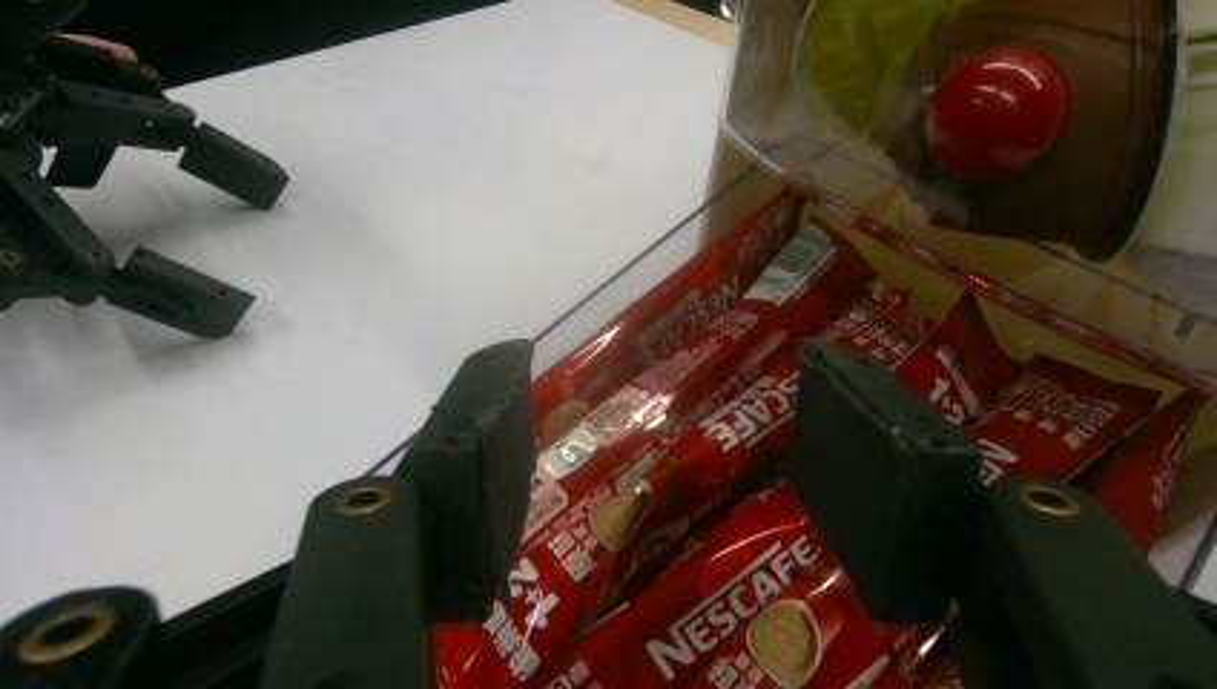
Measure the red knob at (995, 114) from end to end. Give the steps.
Real size ~ 1.7 cm
Opposite edges: (995, 50), (995, 179)
Apparent size = 179 - 50 = 129 px
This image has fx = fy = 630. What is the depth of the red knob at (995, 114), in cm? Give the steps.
Distance from the camera = focal length * real size / apparent size = 630 * 1.7 / 129 = 8.3 cm
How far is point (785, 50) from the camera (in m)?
0.13
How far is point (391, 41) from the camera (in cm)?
43.7
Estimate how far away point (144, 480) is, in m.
0.20
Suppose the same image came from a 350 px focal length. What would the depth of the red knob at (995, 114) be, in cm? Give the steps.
Distance from the camera = focal length * real size / apparent size = 350 * 1.7 / 129 = 4.6 cm
